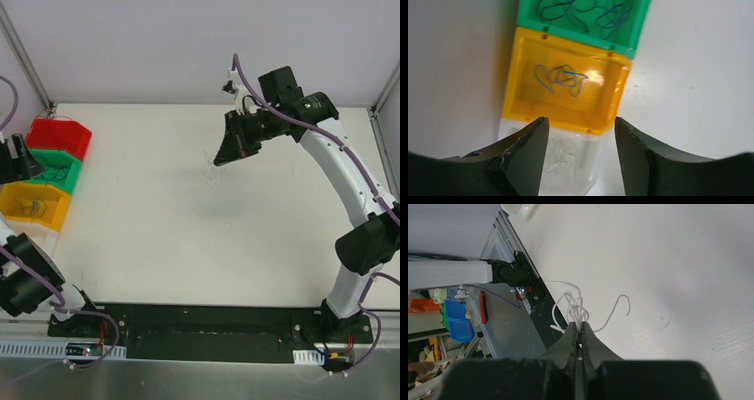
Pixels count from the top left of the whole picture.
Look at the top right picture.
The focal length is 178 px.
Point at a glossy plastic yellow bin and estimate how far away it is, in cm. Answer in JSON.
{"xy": [518, 82], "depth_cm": 24.6}
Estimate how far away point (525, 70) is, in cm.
29.6
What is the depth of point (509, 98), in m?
0.233
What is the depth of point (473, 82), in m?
0.296
